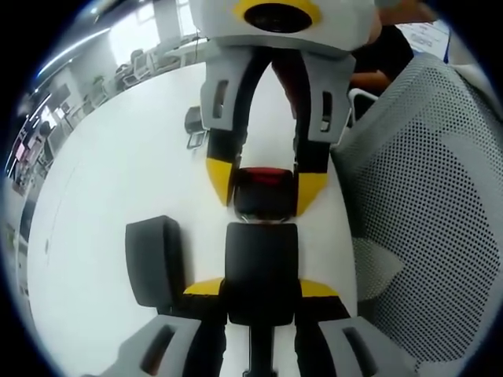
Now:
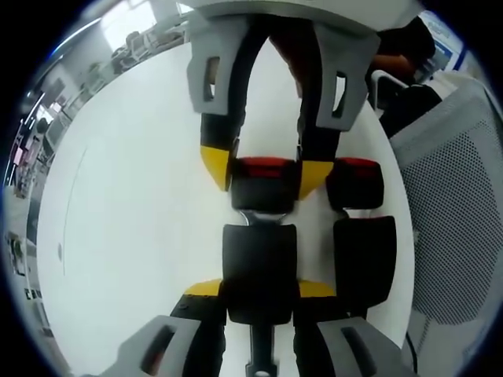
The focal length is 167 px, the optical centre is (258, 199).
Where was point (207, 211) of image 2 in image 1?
[140, 213]
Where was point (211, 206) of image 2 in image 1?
[144, 208]
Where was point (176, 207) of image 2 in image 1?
[123, 209]
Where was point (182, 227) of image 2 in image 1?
[123, 224]
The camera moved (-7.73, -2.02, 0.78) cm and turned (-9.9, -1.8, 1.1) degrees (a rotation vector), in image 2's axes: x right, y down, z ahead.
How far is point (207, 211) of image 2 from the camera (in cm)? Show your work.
In image 1: (140, 213)
Lens distortion: too large to triangulate
Depth by eye ≈ 14.6 cm
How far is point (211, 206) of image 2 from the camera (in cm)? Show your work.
In image 1: (144, 208)
Lens distortion: too large to triangulate
Depth by eye ≈ 14.7 cm
